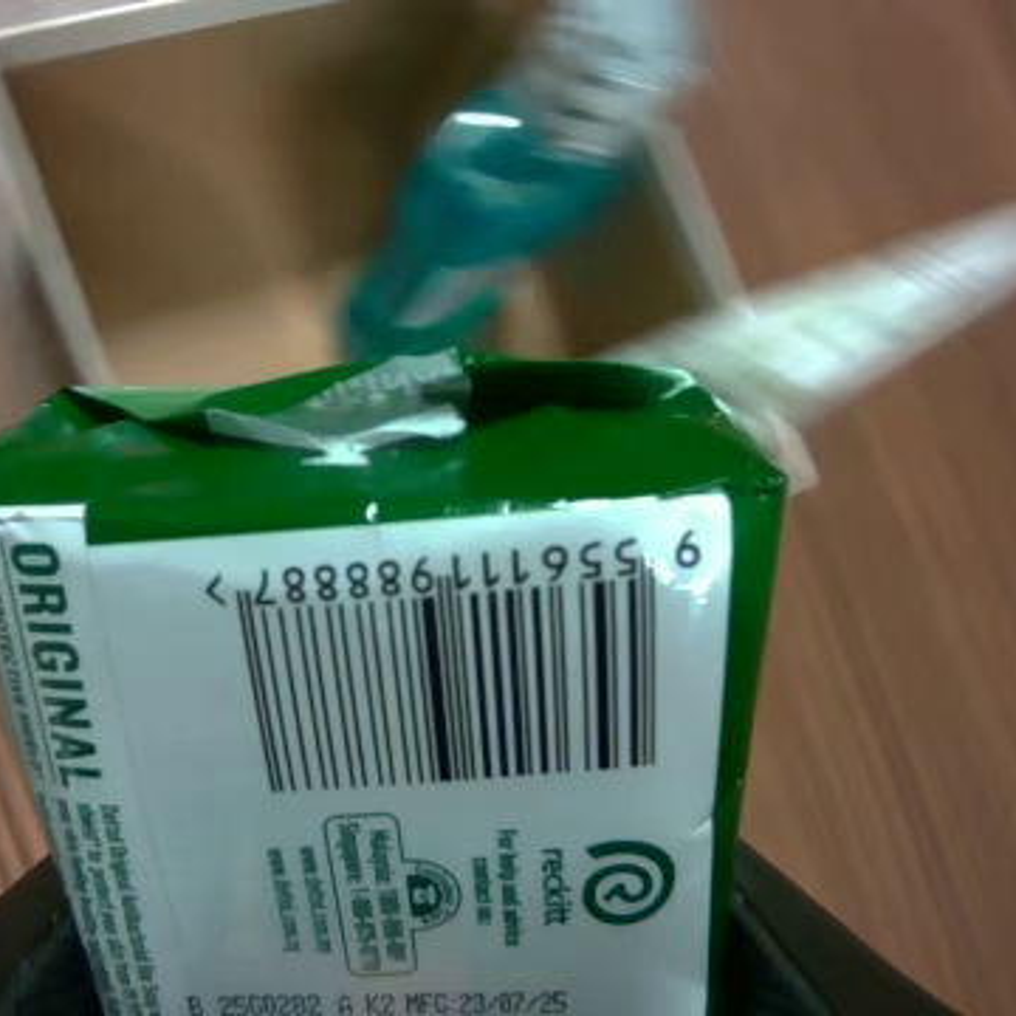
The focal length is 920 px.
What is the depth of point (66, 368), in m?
0.320
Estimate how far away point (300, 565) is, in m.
0.054
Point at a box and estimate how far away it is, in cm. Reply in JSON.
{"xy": [210, 122], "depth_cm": 31.3}
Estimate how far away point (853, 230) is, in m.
0.432
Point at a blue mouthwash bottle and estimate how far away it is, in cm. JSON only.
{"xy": [517, 173], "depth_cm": 22.5}
